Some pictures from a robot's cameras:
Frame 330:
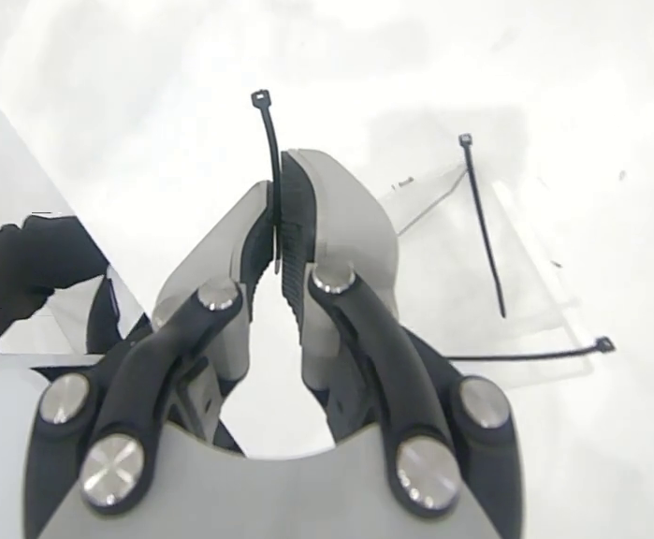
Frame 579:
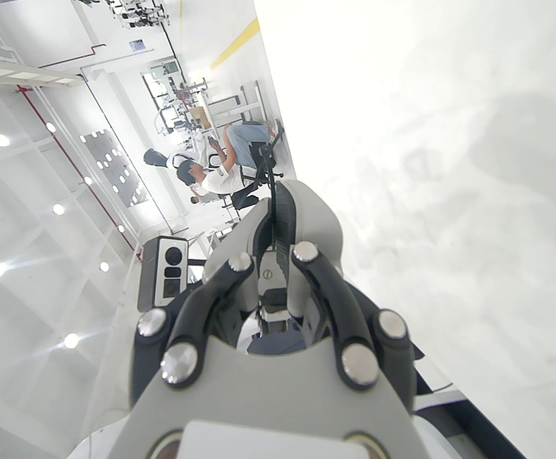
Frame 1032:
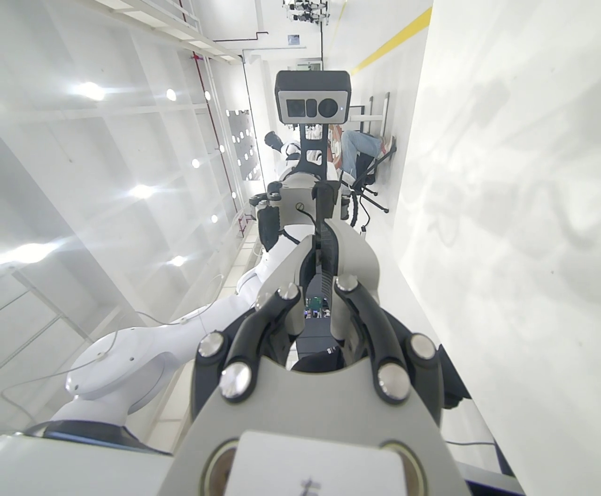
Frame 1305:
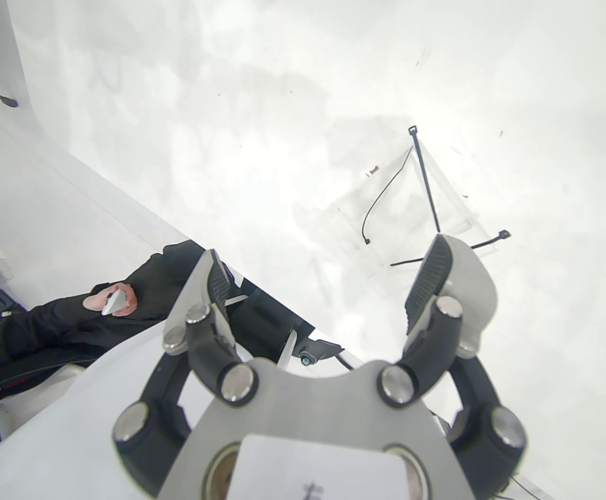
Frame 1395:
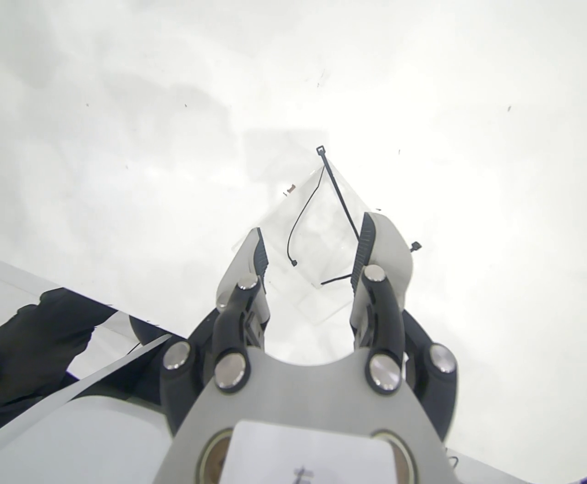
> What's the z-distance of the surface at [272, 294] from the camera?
203 millimeters
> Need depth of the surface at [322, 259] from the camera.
187 millimeters
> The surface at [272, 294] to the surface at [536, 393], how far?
316 millimeters
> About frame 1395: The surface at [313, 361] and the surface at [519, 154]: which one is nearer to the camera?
The surface at [519, 154]
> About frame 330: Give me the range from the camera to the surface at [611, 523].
230 millimeters
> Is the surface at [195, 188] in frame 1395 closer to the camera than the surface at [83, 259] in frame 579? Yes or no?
Yes
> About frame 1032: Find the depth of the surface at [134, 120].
3725 millimeters
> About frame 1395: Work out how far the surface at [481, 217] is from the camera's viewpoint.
168 millimeters
